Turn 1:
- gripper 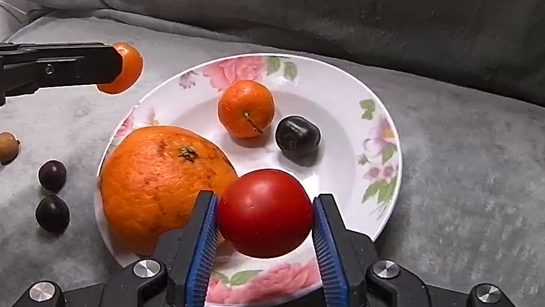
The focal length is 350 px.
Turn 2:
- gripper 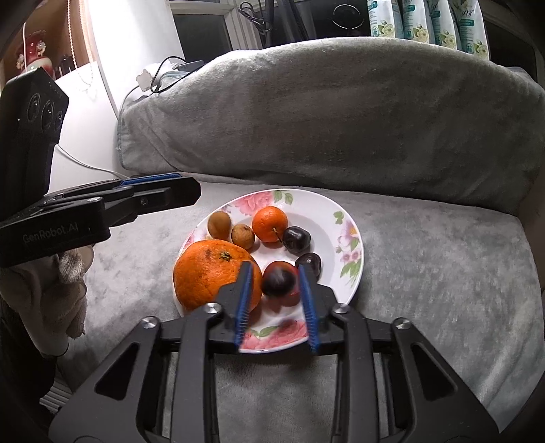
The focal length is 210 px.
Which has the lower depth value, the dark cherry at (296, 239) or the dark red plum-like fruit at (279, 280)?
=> The dark red plum-like fruit.
